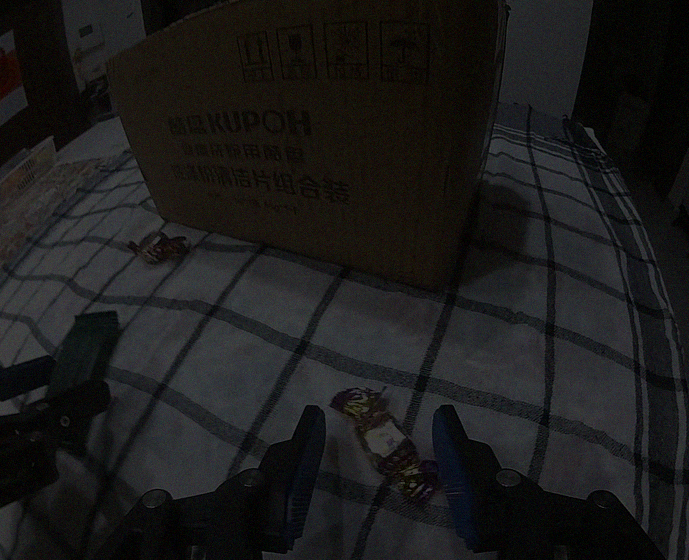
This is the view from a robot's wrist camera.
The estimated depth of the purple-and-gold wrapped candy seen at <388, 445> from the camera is 0.11 meters.
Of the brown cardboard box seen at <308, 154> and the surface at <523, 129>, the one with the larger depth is the surface at <523, 129>.
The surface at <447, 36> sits 0.08 meters from the camera.
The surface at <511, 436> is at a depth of 0.12 meters.
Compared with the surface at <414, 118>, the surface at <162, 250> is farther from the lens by 0.11 meters.
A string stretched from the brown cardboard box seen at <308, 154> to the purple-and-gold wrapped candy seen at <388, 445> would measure 0.13 meters.
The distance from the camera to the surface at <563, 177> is 0.27 meters.
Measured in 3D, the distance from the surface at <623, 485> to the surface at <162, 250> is 0.30 meters.
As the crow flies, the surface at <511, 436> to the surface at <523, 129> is 0.40 meters.
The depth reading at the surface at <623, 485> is 0.09 meters.
